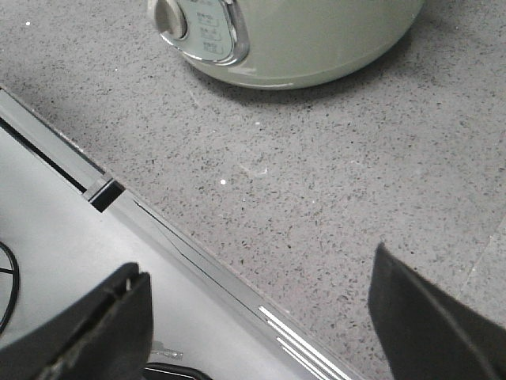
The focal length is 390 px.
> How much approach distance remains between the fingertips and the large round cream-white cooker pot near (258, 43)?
around 8.2 inches
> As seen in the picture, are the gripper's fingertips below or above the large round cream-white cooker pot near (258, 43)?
below
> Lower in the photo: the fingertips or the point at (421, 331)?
the point at (421, 331)
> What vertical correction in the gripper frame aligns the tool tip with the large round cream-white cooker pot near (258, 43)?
up by 2.5 inches
